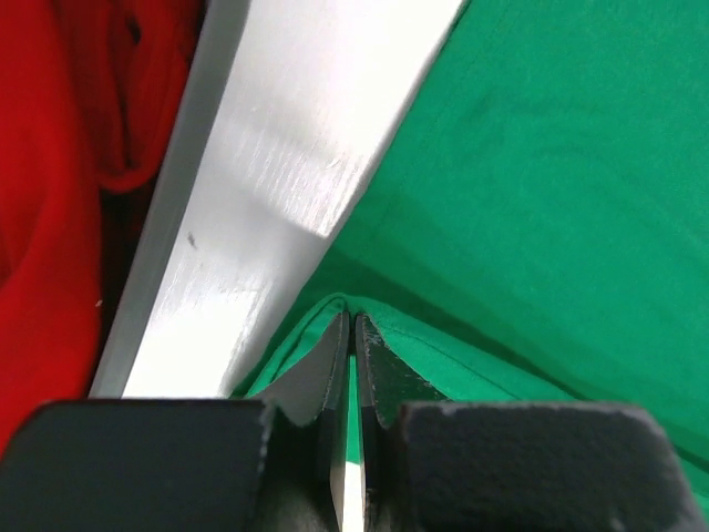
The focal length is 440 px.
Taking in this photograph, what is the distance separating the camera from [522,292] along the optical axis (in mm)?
231

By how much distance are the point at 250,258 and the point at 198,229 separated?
2.5 cm

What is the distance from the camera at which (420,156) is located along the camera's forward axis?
196 millimetres

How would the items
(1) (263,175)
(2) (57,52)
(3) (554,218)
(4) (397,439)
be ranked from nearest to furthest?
(4) (397,439), (2) (57,52), (1) (263,175), (3) (554,218)

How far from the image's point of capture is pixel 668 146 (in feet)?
0.72

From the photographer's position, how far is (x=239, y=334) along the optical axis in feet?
0.68

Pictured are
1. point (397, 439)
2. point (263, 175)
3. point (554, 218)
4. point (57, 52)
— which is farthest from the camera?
point (554, 218)

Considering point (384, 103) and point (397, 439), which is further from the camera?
point (384, 103)

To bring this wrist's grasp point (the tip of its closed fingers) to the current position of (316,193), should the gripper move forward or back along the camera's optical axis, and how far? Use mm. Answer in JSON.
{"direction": "forward", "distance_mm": 42}

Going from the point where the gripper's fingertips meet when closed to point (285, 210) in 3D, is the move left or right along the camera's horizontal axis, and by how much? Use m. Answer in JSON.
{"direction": "left", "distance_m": 0.025}

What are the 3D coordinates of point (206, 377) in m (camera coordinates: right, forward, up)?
(-0.066, 0.211, -0.048)

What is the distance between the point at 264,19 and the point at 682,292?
0.26 m

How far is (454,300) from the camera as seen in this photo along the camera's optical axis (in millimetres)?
224

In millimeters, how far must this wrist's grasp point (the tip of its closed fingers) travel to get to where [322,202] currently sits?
66

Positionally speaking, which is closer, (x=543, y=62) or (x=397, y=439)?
(x=397, y=439)

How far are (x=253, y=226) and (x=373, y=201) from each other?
54mm

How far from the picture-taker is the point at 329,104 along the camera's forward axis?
0.592 feet

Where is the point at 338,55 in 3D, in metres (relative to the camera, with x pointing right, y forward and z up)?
(-0.003, 0.175, 0.087)

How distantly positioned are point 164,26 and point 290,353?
0.463 ft

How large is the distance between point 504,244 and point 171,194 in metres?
0.16

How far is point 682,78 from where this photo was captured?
0.21 m

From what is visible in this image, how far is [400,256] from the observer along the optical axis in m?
0.21

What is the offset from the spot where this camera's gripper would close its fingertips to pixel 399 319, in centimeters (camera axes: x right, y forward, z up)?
(2.7, 7.0, -0.5)

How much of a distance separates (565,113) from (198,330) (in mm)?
196

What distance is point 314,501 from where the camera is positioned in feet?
0.21

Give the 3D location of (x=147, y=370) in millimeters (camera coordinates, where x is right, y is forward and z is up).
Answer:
(-91, 204, -43)

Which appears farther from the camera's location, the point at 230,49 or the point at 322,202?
the point at 322,202
